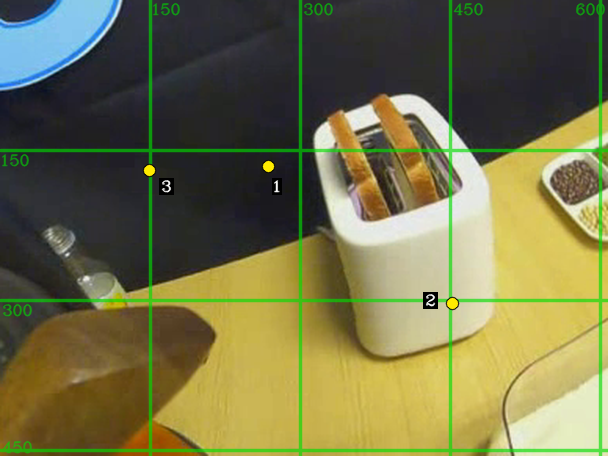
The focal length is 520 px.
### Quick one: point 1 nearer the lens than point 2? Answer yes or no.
no

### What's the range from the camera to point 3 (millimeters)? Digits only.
598

